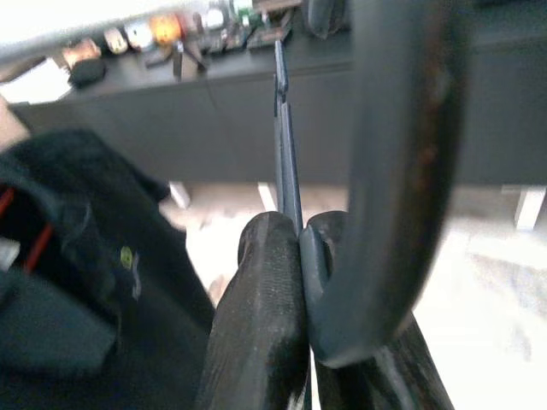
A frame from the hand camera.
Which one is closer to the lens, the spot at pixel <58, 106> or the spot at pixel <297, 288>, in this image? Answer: the spot at pixel <297, 288>
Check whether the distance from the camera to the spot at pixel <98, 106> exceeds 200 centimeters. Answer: no
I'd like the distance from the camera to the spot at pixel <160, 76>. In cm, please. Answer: 87.7 centimeters
